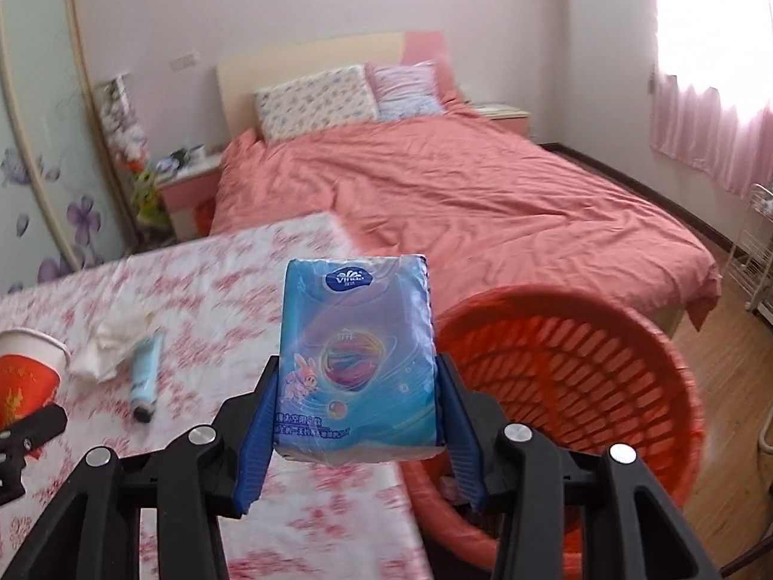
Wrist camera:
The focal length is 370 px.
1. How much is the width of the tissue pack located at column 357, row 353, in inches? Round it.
2 in
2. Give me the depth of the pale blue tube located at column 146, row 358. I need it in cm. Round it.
30 cm or so.
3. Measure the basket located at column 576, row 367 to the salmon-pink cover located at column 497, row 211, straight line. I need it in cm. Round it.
It comes to 75 cm.
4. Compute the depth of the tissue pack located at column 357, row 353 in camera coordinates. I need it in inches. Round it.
Roughly 4 in from the viewpoint.
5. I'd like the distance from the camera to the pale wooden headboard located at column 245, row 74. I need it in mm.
I'd say 1867 mm.
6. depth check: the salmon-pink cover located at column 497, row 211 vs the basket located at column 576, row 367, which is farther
The salmon-pink cover.
